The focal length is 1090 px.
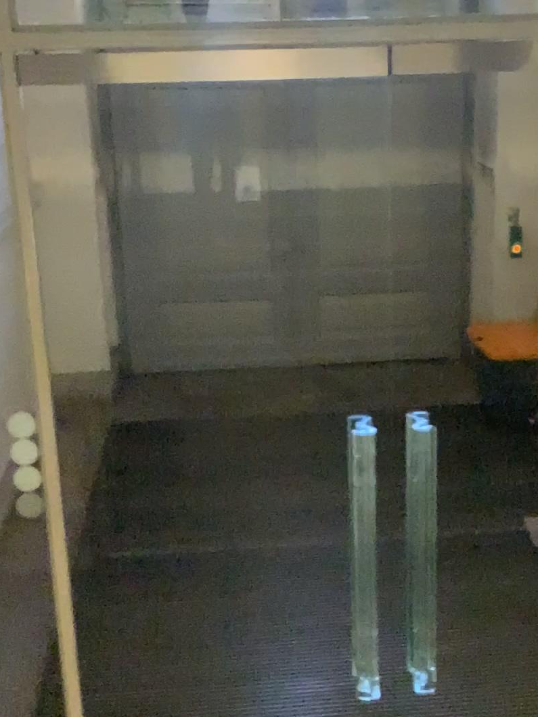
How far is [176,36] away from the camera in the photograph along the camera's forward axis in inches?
147

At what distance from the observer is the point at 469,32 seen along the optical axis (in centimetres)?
375

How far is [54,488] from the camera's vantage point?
4.01m

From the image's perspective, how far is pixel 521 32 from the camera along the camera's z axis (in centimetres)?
376
